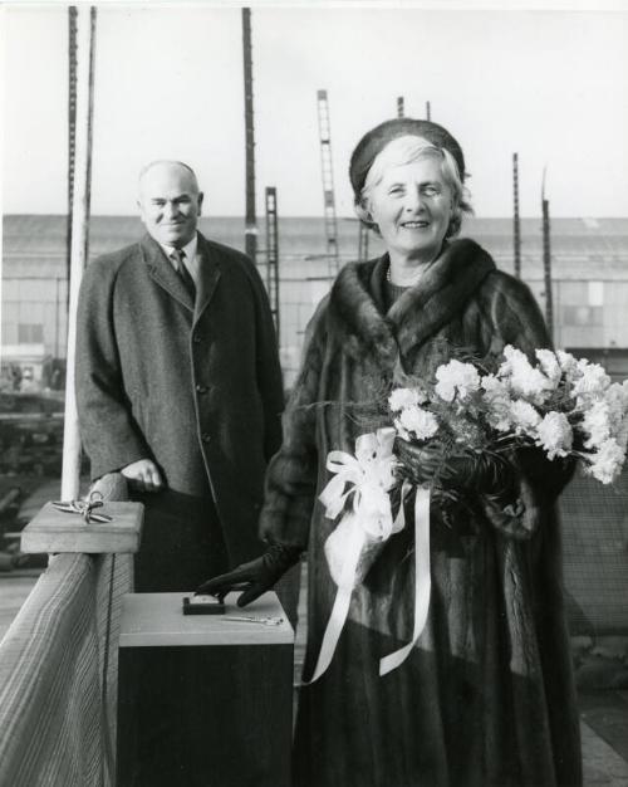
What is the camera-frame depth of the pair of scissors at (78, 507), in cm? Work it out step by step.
Opposite edges: (54, 508), (102, 497)
Actual span across the line of sight ≈ 10.8 cm
Span in the image = √((102 - 54)² + (508 - 497)²) = 49 px
Focal length ≈ 1030 px
Distance from the camera = focal length · actual span / span in the image = 1030 · 10.8 / 49 = 227.0 cm
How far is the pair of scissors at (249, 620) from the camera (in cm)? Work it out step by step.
Opposite edges: (222, 619), (283, 620)
Actual span across the line of sight ≈ 12.8 cm
Span in the image = √((283 - 222)² + (620 - 619)²) = 61 px
Distance from the camera = focal length · actual span / span in the image = 1030 · 12.8 / 61 = 216.1 cm
